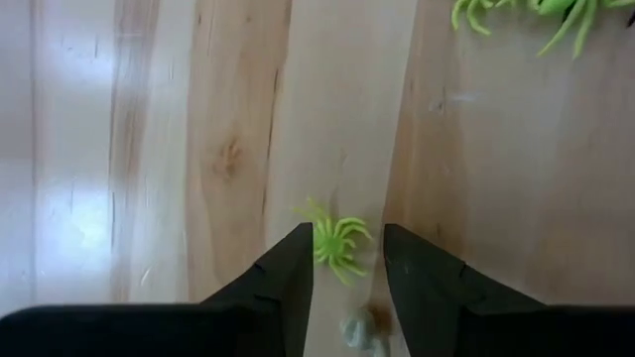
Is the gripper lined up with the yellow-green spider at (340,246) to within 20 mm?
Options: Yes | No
Yes
